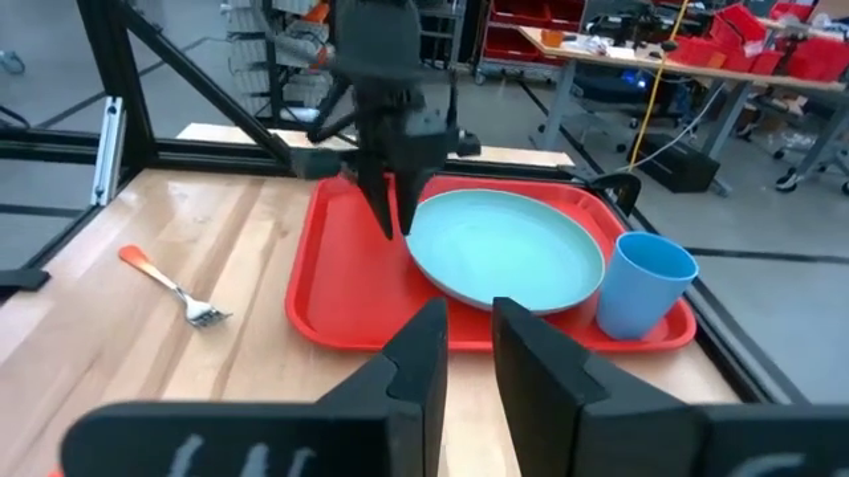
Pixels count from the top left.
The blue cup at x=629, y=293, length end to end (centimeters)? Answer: ~11.5 centimeters
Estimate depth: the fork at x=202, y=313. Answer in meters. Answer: ~0.421 meters
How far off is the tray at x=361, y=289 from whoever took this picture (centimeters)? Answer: ~48.0 centimeters
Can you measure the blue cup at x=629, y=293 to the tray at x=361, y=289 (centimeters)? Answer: ~27.8 centimeters
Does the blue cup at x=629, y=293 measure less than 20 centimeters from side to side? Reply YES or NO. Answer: YES
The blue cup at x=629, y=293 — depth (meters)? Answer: ~0.419 meters
